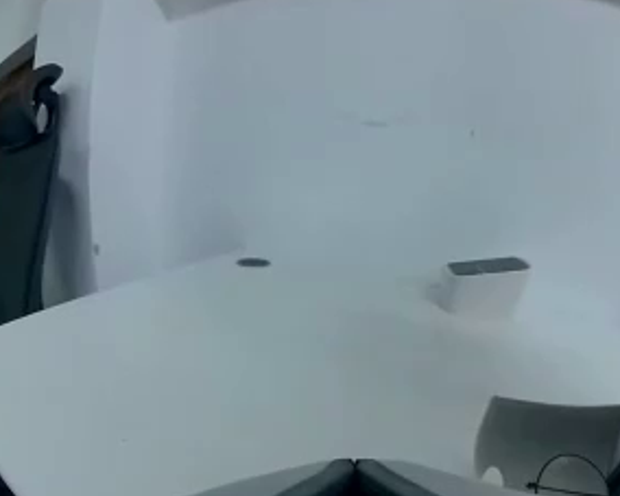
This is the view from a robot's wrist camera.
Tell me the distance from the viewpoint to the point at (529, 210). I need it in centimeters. 49.1 centimeters
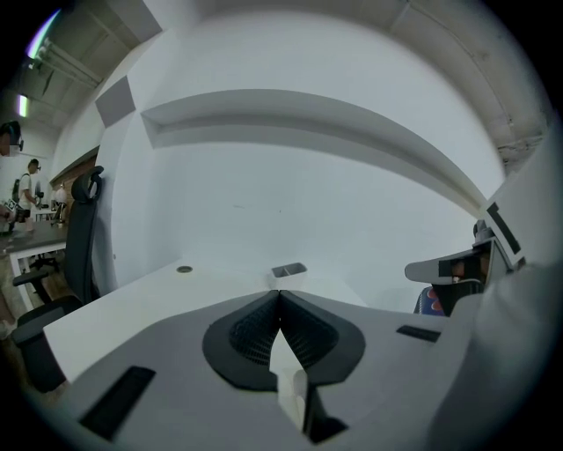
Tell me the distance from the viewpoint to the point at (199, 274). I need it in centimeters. 46.0 centimeters
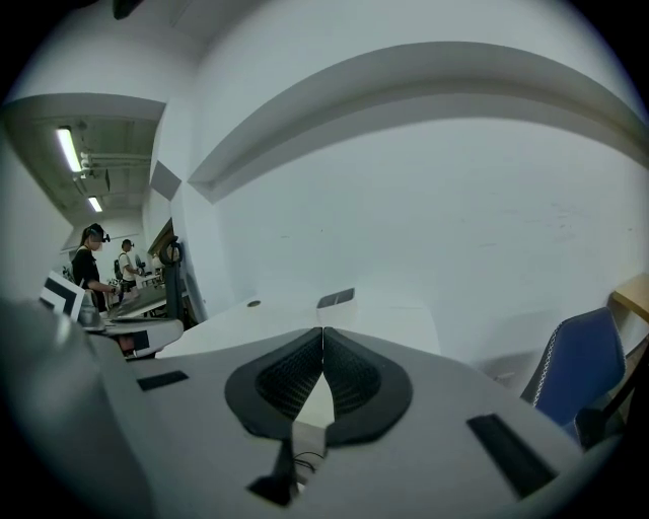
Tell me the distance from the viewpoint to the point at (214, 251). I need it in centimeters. 81.9 centimeters
